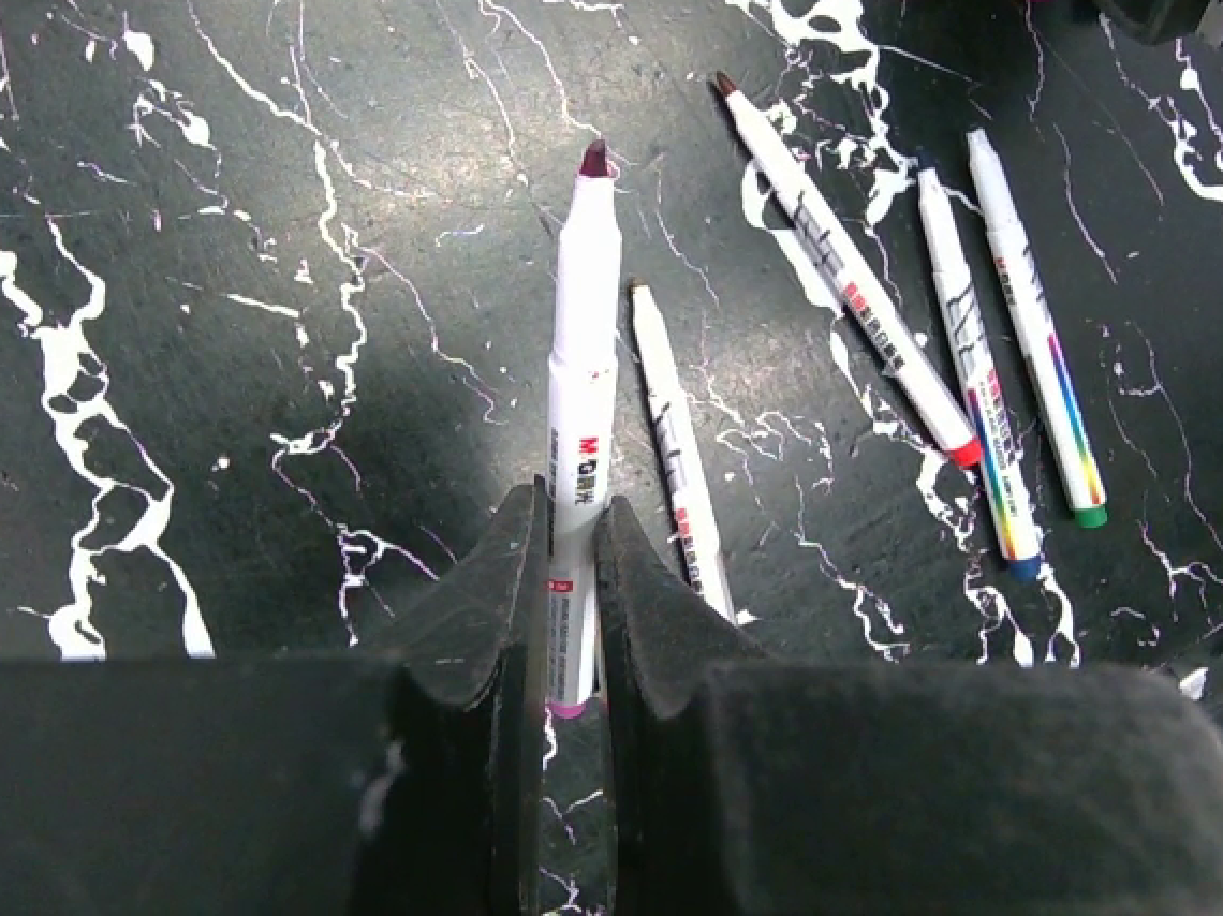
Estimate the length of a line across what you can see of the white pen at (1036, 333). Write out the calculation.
Physical size ≈ 12.7 cm
Endpoints: (974, 132), (1096, 525)
Size in the image = √((1096 - 974)² + (525 - 132)²) = 412 px
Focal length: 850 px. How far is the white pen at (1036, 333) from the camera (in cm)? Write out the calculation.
Depth = focal length · physical size / size in the image = 850 · 12.7 / 412 = 26.2 cm
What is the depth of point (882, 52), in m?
0.238
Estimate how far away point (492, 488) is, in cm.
22.7
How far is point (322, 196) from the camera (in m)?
0.210
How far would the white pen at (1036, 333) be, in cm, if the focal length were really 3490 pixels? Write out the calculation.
Depth = focal length · physical size / size in the image = 3490 · 12.7 / 412 = 107.6 cm
